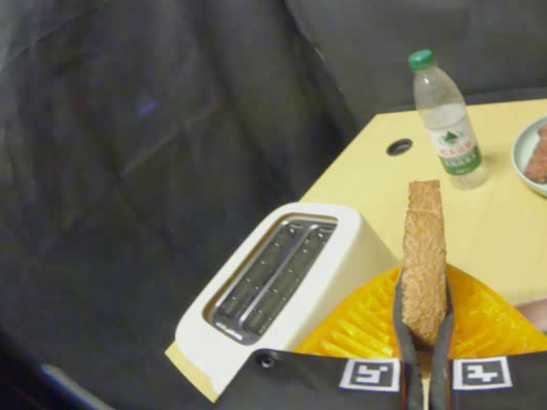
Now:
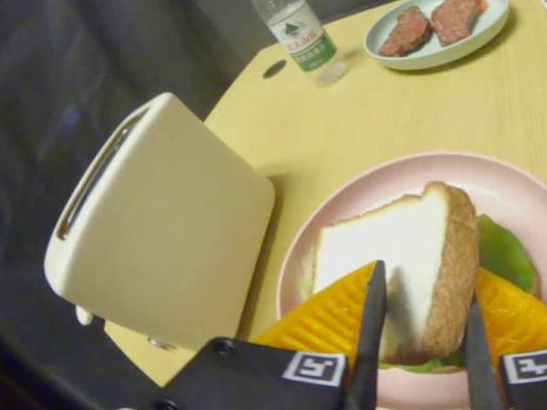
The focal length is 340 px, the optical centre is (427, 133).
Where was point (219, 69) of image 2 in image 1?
[333, 126]
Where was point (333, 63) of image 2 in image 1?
[476, 169]
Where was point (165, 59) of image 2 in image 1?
[280, 102]
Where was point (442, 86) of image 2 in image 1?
out of view
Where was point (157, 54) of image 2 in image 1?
[273, 95]
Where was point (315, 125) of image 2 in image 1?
[454, 232]
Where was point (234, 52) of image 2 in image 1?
[350, 109]
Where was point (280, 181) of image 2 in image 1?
hidden
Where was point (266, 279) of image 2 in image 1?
hidden
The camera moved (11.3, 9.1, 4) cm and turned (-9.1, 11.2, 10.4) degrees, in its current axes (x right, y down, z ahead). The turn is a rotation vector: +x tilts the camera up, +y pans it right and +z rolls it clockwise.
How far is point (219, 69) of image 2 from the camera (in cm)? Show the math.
Match in image 1: (333, 126)
Lens distortion: too large to triangulate
Estimated depth ≈ 79.7 cm
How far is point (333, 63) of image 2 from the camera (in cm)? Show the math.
Match in image 1: (476, 169)
Lens distortion: too large to triangulate
Estimated depth ≈ 46.2 cm
